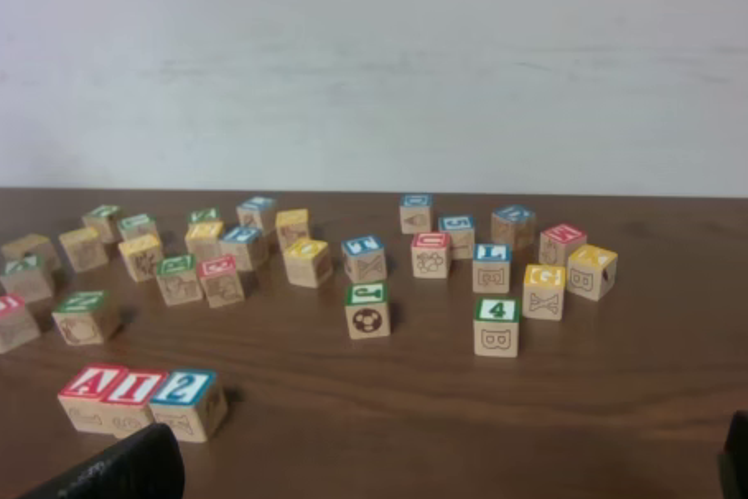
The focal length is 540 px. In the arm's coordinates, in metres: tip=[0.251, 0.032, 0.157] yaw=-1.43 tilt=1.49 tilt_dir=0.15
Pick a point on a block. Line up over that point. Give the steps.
Block: pixel (188, 402)
Spot straight below the gripper: below the picture
Offset right in the picture ≈ -0.153 m
Offset up in the picture ≈ 0.162 m
Picture right, in the arm's axes = (cos(yaw), sin(yaw)) = (cos(-1.43), sin(-1.43)) = (0.140, -0.990)
Picture up, in the arm's axes = (-sin(yaw), cos(yaw)) = (0.990, 0.140)
Move = offset right × picture right + offset up × picture up = -0.153 × (0.140, -0.990) + 0.162 × (0.990, 0.140) = (0.139, 0.174) m
Target = tip + move = (0.251, 0.032) + (0.139, 0.174) = (0.390, 0.206) m
Length of the move = √(0.139² + 0.174²) = 0.223 m
Already lined up (within 0.02 m)? 0.223 ≥ 0.02, so no
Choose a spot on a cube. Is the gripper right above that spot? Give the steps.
Cube: pixel (590, 261)
Spot straight below the gripper: below the picture
Offset right in the picture ≈ 0.107 m
Offset up in the picture ≈ 0.308 m
Picture right, in the arm's axes = (cos(yaw), sin(yaw)) = (cos(-1.43), sin(-1.43)) = (0.140, -0.990)
Picture up, in the arm's axes = (-sin(yaw), cos(yaw)) = (0.990, 0.140)
Move = offset right × picture right + offset up × picture up = 0.107 × (0.140, -0.990) + 0.308 × (0.990, 0.140) = (0.320, -0.063) m
Target = tip + move = (0.251, 0.032) + (0.320, -0.063) = (0.571, -0.031) m
Length of the move = √(0.320² + (-0.063)²) = 0.326 m
Lined up (within 0.02 m)? 0.326 ≥ 0.02, so no
